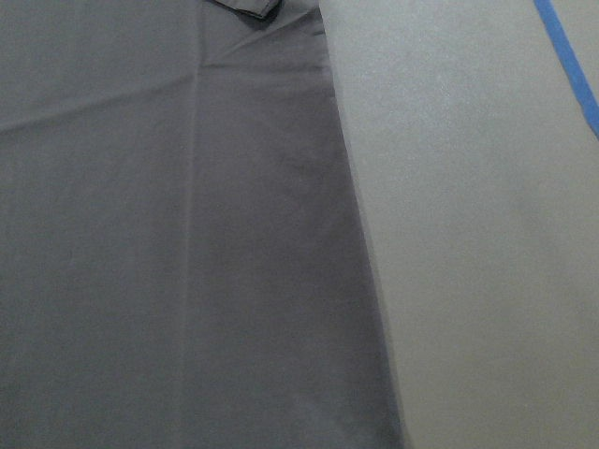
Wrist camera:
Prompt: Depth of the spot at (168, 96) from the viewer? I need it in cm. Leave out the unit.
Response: 35.4

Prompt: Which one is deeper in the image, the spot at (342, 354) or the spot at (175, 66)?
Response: spot at (175, 66)

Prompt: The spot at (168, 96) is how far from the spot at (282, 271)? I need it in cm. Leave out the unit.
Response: 18.0

